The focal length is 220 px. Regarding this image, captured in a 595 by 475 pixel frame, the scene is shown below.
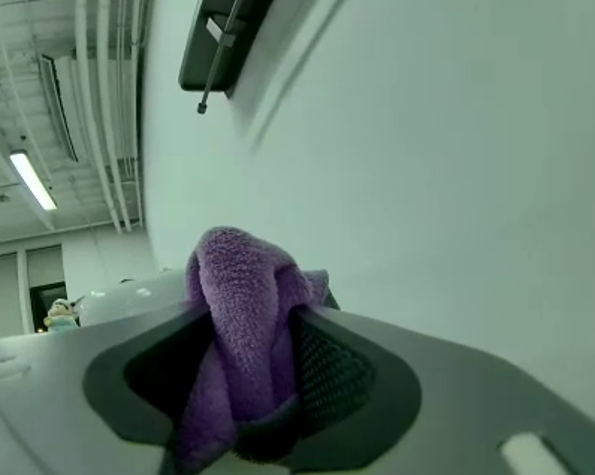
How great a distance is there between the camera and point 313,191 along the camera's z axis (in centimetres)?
29.6

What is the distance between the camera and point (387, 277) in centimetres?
24.9

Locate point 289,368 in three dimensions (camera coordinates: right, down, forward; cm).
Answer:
(-0.2, 6.6, 10.9)

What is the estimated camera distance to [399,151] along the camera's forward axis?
19.9 centimetres

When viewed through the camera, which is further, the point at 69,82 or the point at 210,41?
the point at 69,82

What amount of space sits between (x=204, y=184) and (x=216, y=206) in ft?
0.324

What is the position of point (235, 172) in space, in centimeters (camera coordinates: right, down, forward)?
(-12.6, -13.3, 43.6)

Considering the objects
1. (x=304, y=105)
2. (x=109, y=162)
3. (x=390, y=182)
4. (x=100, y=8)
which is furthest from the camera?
(x=109, y=162)

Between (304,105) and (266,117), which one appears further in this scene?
(266,117)

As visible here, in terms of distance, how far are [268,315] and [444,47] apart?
0.766 feet

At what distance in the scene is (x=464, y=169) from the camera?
16.4cm

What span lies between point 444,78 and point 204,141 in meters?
0.555

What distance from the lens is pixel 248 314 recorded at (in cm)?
9.7

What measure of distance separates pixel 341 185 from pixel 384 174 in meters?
0.056

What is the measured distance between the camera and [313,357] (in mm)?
96

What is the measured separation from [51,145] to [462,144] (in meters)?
3.297

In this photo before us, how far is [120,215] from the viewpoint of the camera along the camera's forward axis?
10.432 feet

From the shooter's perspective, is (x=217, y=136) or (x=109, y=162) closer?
(x=217, y=136)

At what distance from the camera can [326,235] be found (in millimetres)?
301

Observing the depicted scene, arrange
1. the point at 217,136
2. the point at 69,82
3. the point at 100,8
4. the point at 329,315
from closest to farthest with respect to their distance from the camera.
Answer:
the point at 329,315, the point at 217,136, the point at 100,8, the point at 69,82

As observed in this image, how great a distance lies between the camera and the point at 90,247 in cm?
304.6

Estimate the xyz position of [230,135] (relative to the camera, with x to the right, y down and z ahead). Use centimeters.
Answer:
(-13.3, -20.8, 41.5)

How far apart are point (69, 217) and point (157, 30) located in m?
3.831
